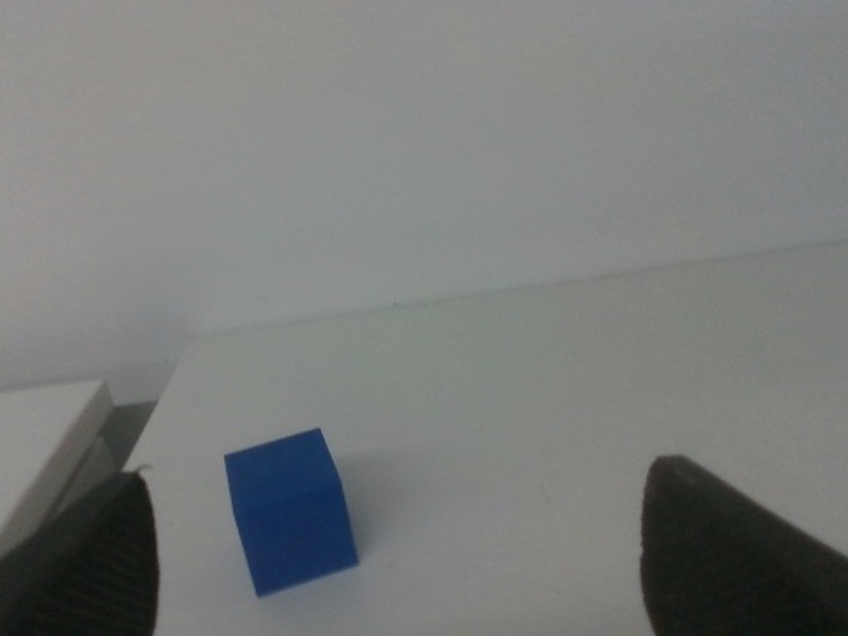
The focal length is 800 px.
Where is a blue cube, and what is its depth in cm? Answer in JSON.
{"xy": [288, 509], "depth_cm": 35.9}
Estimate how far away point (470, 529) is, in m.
0.397
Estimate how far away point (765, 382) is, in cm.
46.5
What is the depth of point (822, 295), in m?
0.545
